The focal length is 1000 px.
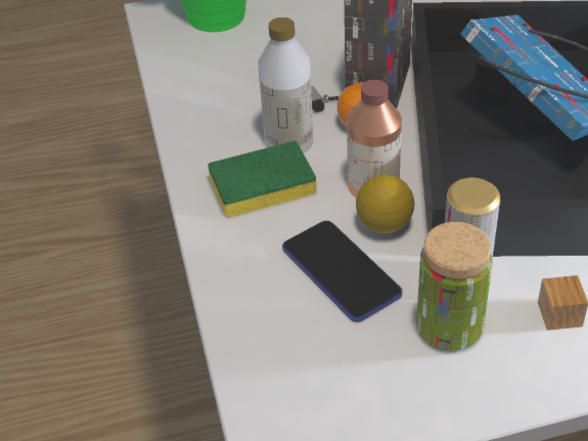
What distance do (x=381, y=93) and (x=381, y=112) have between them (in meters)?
0.02

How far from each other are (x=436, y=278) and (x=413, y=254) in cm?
17.0

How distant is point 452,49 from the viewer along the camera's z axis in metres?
1.38

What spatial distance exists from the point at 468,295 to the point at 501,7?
1.735 ft

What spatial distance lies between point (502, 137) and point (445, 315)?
355 mm

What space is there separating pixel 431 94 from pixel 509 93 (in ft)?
0.54

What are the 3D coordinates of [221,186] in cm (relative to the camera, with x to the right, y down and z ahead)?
(-8.5, -3.9, 117.2)

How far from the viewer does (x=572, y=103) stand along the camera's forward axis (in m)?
1.16

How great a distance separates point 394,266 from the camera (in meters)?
1.11

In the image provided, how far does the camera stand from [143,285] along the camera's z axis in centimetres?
217.5

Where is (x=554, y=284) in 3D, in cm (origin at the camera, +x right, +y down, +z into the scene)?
(27.1, 6.7, 102.7)

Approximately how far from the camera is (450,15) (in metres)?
1.34

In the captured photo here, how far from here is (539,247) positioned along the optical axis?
1.10 metres

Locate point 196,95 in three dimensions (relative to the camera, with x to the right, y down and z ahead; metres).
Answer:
(-0.130, -0.167, 1.342)

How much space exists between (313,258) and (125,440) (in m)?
0.94

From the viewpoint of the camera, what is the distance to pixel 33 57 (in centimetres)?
279.2

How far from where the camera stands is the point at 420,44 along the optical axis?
127.5cm

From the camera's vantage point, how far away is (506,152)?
1.23 m
